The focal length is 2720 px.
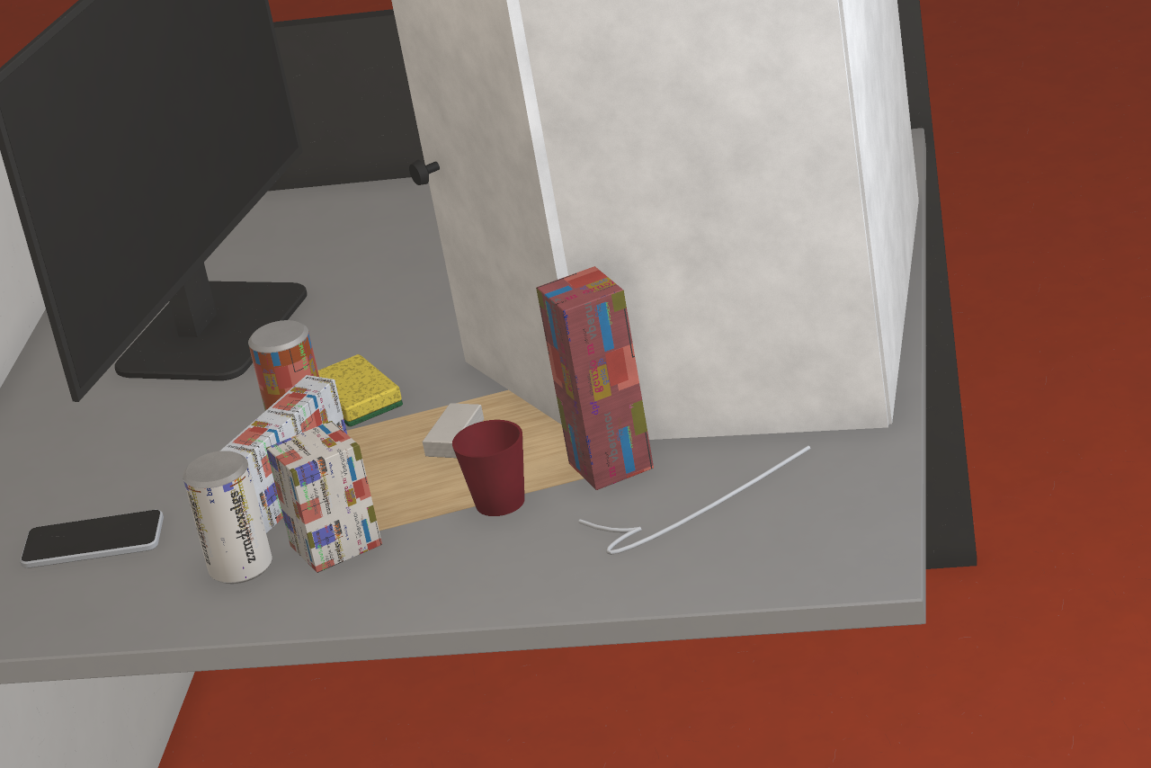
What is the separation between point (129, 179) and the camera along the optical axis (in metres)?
3.030

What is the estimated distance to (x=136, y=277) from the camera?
3051mm

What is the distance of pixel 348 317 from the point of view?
10.544ft

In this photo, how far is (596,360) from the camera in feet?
8.937

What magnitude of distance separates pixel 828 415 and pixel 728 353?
0.403 ft

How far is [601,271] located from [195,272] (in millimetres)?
643

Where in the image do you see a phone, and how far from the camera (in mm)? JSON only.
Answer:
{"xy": [92, 539], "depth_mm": 2848}

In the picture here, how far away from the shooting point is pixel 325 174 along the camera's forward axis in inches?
139.35

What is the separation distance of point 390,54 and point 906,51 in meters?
0.647

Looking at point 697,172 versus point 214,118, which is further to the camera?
point 214,118

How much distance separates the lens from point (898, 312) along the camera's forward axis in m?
2.938

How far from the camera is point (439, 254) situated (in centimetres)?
332.1

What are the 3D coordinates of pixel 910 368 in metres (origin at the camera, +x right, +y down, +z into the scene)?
(0.357, -0.017, 2.903)

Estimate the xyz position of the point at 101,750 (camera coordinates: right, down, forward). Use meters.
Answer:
(-0.597, 0.461, 3.428)

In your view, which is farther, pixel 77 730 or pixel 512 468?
pixel 77 730

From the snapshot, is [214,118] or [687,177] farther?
[214,118]

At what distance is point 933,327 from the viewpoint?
3555 mm

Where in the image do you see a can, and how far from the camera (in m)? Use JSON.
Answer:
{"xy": [227, 516], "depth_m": 2.701}

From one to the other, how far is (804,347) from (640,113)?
0.991ft
